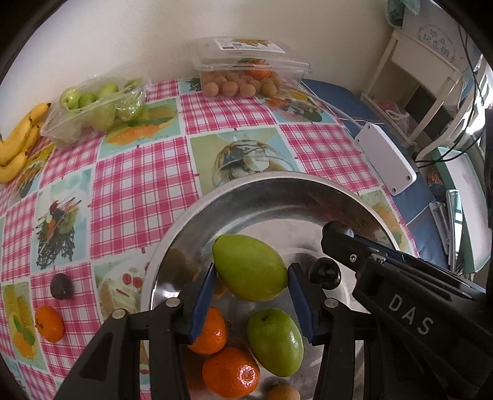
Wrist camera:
To fit around the green mango at (250, 267), the fingers should spread 3.6 cm.
Comparing how far the white power box at (385, 158) and the green apple at (275, 337) are from the camera, the farther is the white power box.
The steel bowl at (277, 190) has a depth from the camera of 16.1 cm.
Seen from the camera, the green mango at (250, 267) lies at a depth of 10.2 cm.
